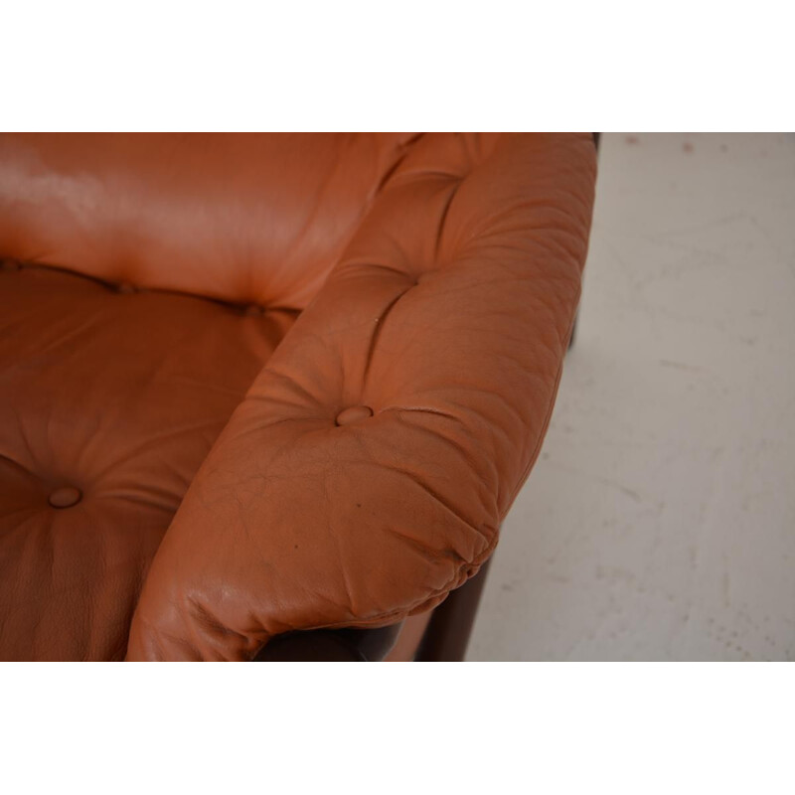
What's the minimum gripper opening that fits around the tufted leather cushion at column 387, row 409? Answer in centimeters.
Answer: 22.5
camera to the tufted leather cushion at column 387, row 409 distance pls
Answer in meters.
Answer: 0.942
